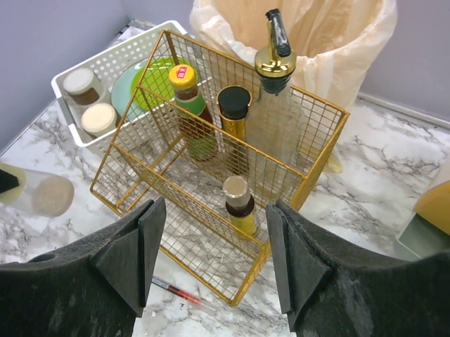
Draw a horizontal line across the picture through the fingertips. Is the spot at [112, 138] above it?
Yes
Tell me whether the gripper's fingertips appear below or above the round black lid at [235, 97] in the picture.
Below
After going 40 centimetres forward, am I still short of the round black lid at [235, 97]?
No
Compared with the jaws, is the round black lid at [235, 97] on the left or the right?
right
